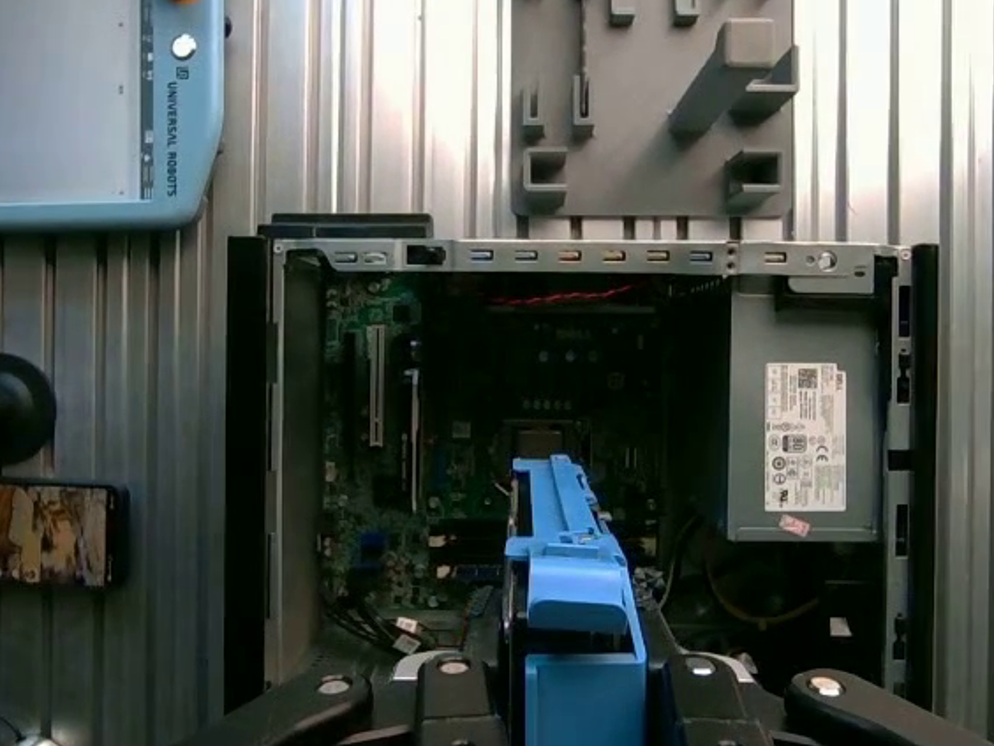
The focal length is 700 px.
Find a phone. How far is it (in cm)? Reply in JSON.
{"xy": [23, 529], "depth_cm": 50.9}
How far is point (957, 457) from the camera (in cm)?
51.7
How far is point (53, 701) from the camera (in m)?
0.52
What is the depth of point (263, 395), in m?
0.35
